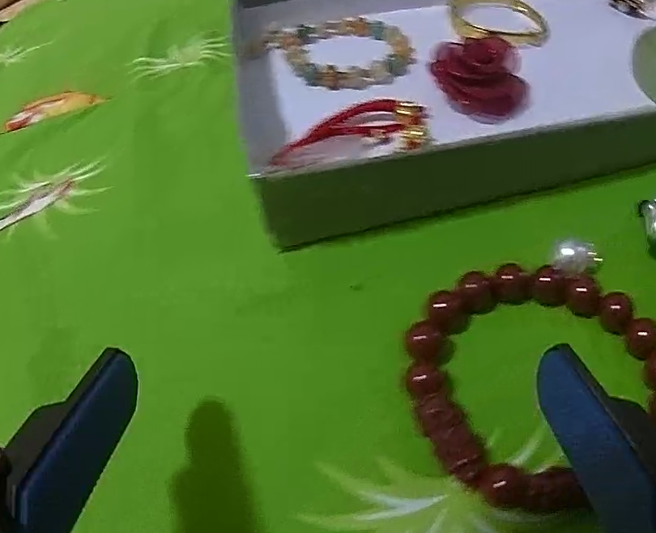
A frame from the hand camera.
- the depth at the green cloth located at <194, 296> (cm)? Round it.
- About 16 centimeters.
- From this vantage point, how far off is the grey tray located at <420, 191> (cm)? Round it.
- About 16 centimeters.
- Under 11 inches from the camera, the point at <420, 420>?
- Yep.
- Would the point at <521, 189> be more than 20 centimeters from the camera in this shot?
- Nope.
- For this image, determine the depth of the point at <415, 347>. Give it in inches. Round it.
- About 5 inches.
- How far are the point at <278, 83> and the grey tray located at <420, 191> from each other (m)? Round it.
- About 0.11 meters.
